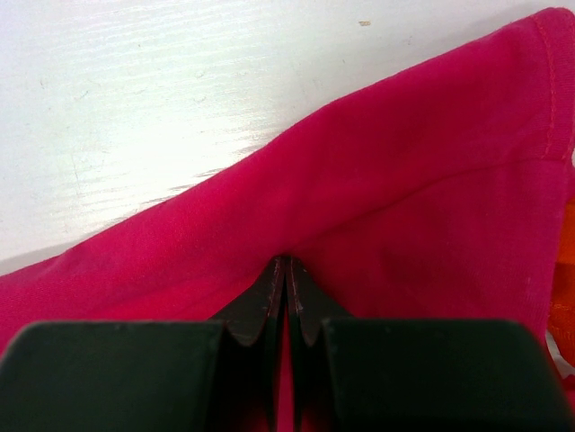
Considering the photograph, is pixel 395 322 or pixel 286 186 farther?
pixel 286 186

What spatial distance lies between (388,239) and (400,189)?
20 millimetres

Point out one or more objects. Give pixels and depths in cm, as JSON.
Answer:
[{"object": "crimson cloth", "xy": [404, 180], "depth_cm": 13.5}]

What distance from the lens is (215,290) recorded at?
145 mm

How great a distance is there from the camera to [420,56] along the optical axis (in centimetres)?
13.9

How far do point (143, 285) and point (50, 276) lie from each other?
0.040 meters

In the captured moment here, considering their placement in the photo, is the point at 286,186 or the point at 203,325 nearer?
the point at 203,325

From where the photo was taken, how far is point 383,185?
0.135 metres

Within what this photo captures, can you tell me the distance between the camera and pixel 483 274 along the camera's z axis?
0.135 m

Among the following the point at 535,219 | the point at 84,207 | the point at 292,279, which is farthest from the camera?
the point at 84,207

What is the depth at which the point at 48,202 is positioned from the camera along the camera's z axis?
15.4 cm

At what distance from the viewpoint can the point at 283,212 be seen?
0.447 ft

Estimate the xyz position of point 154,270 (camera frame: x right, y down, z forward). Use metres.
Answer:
(-0.052, 0.022, 0.140)

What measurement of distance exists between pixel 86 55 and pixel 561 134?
0.616 ft

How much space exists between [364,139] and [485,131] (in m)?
0.046

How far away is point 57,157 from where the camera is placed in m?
0.152

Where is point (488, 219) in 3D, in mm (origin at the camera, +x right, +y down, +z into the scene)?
(78, 2, 135)

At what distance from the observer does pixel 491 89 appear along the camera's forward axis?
0.127 m
